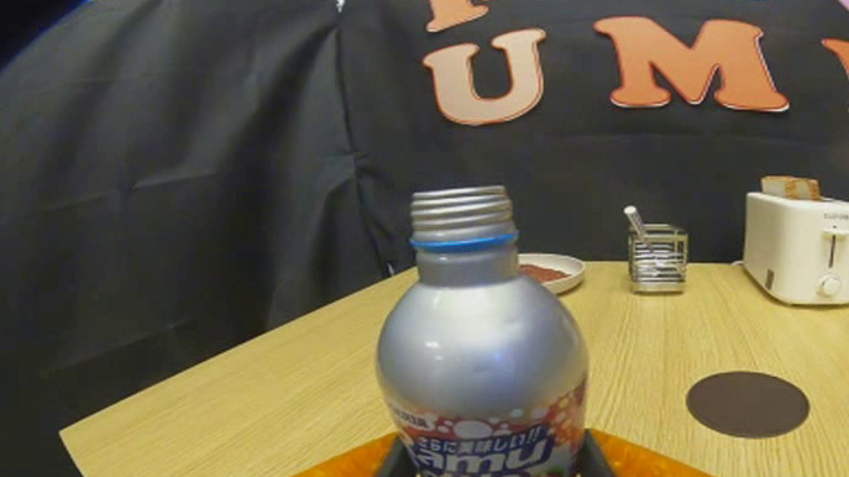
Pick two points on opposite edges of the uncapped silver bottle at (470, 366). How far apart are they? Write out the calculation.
Physical span ~ 6.2 cm
Endpoints: (378, 366), (587, 366)
Span in pixels = 587 - 378 = 209 px
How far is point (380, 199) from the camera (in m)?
1.169
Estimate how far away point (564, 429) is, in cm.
11.8
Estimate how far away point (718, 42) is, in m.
0.567
